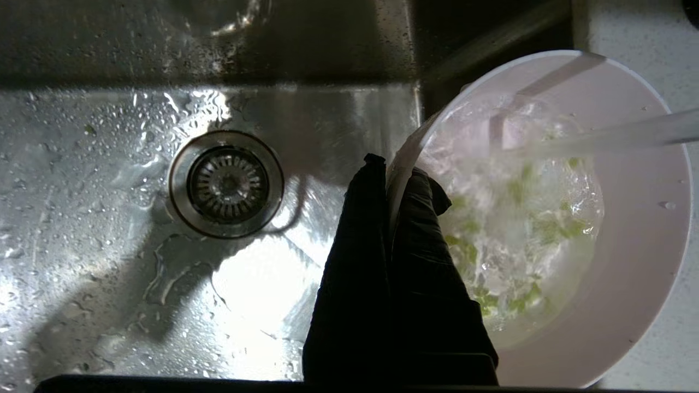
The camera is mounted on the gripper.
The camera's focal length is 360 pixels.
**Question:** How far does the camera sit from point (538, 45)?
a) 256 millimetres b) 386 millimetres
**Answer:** a

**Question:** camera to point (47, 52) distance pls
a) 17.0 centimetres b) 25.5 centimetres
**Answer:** b

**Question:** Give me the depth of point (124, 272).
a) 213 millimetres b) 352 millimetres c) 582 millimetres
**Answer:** b

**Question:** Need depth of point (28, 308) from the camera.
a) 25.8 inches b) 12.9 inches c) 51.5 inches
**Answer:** b

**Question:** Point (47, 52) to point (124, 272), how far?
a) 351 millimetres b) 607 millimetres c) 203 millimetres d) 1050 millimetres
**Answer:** c

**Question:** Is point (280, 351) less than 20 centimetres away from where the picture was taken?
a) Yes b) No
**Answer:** b

